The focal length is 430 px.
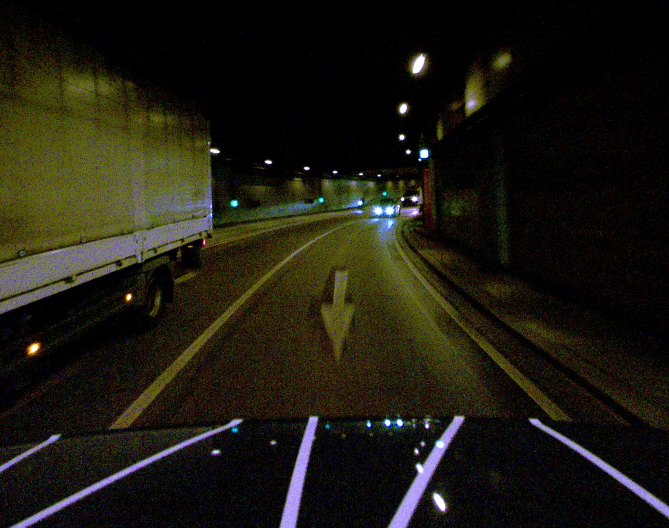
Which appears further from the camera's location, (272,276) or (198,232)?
(272,276)

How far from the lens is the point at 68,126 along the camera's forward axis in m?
3.21

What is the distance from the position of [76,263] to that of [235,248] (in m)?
11.5

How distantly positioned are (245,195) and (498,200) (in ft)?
81.7

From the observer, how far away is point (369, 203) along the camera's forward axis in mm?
55305

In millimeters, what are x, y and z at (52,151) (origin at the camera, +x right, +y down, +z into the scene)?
(-2113, -840, 3044)

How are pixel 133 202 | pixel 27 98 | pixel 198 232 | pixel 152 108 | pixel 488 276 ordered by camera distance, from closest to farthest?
pixel 27 98 → pixel 133 202 → pixel 152 108 → pixel 198 232 → pixel 488 276

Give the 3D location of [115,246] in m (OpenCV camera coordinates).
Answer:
(-2.09, -0.17, 4.04)

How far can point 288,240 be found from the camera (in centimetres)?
1750

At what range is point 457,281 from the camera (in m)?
8.20

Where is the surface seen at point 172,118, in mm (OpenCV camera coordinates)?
(-2124, -1920, 5362)

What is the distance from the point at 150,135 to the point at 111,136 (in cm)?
90

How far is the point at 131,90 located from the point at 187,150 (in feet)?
5.58

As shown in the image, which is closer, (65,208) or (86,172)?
(65,208)

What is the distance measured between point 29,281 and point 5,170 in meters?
0.79

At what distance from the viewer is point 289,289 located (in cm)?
813

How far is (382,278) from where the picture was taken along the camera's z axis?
9055 mm

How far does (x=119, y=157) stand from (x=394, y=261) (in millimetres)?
8400

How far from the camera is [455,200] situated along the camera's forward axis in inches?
512

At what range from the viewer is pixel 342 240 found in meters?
17.6

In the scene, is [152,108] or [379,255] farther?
[379,255]

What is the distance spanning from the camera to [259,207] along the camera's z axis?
108 feet

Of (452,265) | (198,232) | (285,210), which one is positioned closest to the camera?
(198,232)
